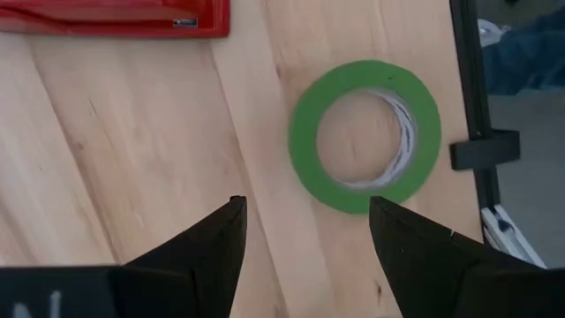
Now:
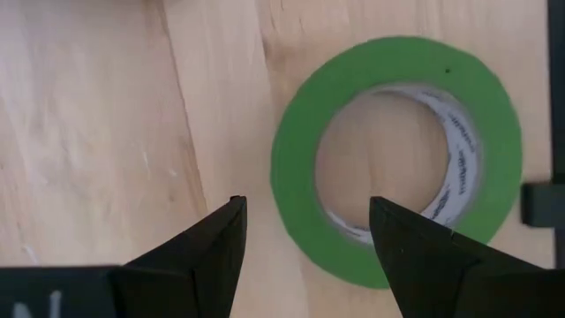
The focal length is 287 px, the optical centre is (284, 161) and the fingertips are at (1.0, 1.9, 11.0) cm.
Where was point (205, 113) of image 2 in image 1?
[243, 116]
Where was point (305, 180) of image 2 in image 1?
[312, 152]
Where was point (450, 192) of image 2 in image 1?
[402, 152]
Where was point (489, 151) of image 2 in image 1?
[420, 126]
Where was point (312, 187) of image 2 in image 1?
[316, 156]
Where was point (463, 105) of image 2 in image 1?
[403, 99]
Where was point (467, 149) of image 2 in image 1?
[409, 125]
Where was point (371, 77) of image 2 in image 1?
[345, 87]
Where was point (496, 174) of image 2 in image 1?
[426, 138]
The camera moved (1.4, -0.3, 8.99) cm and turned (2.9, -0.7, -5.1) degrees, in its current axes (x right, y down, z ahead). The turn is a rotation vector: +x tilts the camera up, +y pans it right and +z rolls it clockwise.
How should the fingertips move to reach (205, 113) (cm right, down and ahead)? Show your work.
Match in image 1: (243, 116)
Lens distortion: small
Without the rotation = (243, 116) rotated by (-2.9, 0.7, 5.1) degrees = (250, 128)
Parallax in x = 250 − 205 = 45 px
Pixels from centre = 250 − 284 = -34 px
Depth = (focal length × move right − pixels from centre × move ahead) ÷ parallax = (287 × 1.4 − (-34) × 8.99) ÷ 45 = (401.8 − (-305.66)) ÷ 45 = 707.46 ÷ 45 = 15.7 cm
Right of the camera = (x − centre x) × depth ÷ focal length = (205 − 284) × 15.7 ÷ 287 = -4.3 cm
Down from the camera = (y − centre y) × depth ÷ focal length = (113 − 161) × 15.7 ÷ 287 = -2.6 cm
Offset = (right, down, depth) − fingertips = (-4.3, -2.6, 15.7) − (1.0, 1.9, 11.0) = (-5.3, -4.5, 4.7) cm
Between the fingers? no
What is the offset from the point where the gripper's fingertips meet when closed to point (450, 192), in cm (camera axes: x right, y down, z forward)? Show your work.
Match in image 1: (402, 152)
Lens distortion: small
Without the rotation = (402, 152) rotated by (-2.9, 0.7, 5.1) degrees = (406, 177)
Parallax in x = 406 − 450 = -44 px
Pixels from centre = 406 − 284 = 122 px
Depth = (focal length × move right − pixels from centre × move ahead) ÷ parallax = (287 × 1.4 − 122 × 8.99) ÷ (-44) = (401.8 − 1096.78) ÷ (-44) = -694.98 ÷ (-44) = 15.8 cm
Right of the camera = (x − centre x) × depth ÷ focal length = (450 − 284) × 15.8 ÷ 287 = 9.1 cm
Down from the camera = (y − centre y) × depth ÷ focal length = (192 − 161) × 15.8 ÷ 287 = 1.7 cm
Offset = (right, down, depth) − fingertips = (9.1, 1.7, 15.8) − (1.0, 1.9, 11.0) = (8.1, -0.2, 4.8) cm
Between the fingers? no
